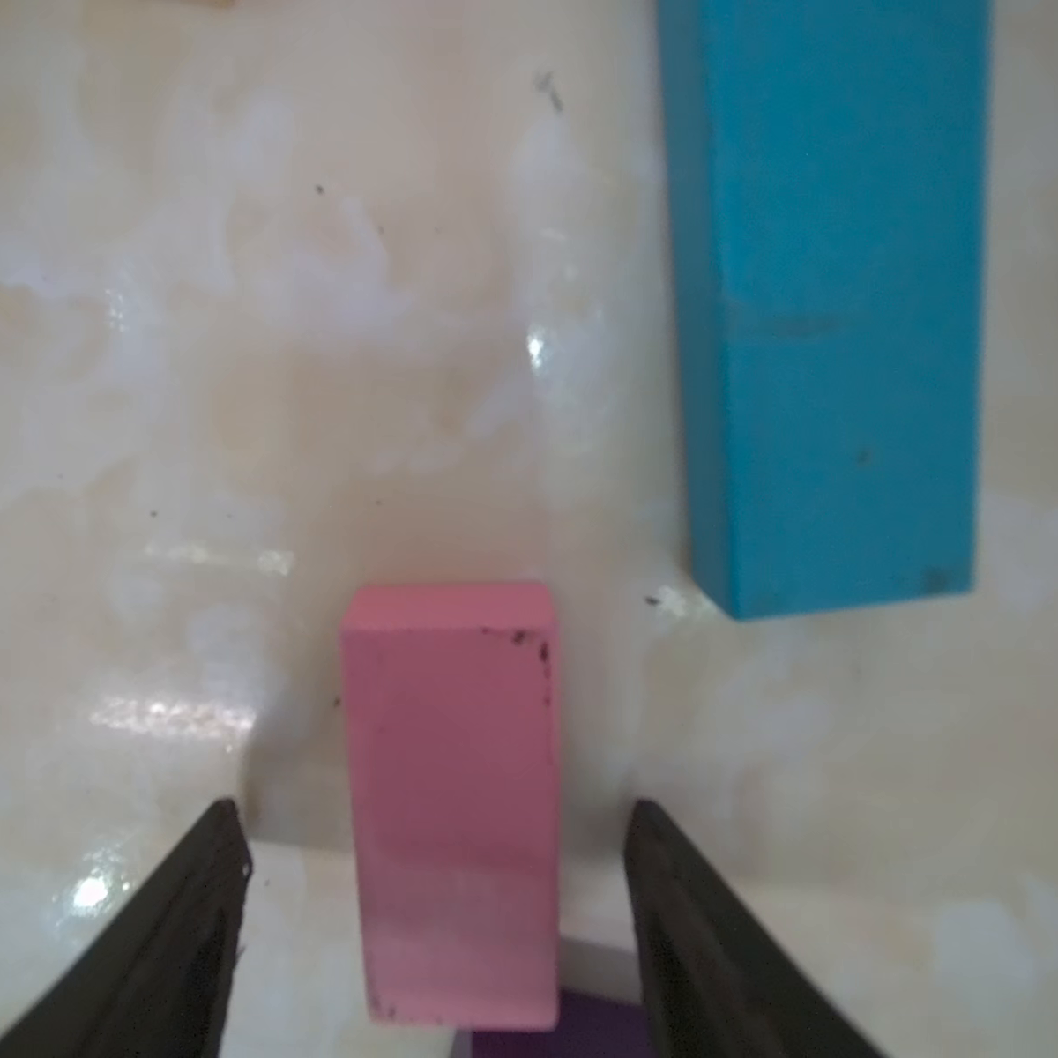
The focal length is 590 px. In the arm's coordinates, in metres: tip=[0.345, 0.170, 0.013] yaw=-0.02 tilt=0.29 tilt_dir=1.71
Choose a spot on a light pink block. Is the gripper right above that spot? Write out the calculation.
Light pink block: at (455, 805)
Going straight down, the gripper lands at: (447, 850)
Gap right in the image ≈ 0.002 m
Gap up in the image ≈ 0.019 m
Image right, in the arm's axes = (cos(yaw), sin(yaw)) = (cos(-0.02), sin(-0.02)) = (1.000, -0.020)
Image up, in the arm's axes = (-sin(yaw), cos(yaw)) = (0.020, 1.000)
Move = gap right × image right + gap up × image up = 0.002 × (1.000, -0.020) + 0.019 × (0.020, 1.000) = (0.002, 0.019) m
Target = tip + move = (0.345, 0.170) + (0.002, 0.019) = (0.347, 0.189) m
Length of the move = √(0.002² + 0.019²) = 0.019 m
Lined up (within 0.02 m)? 0.019 < 0.02, so yes
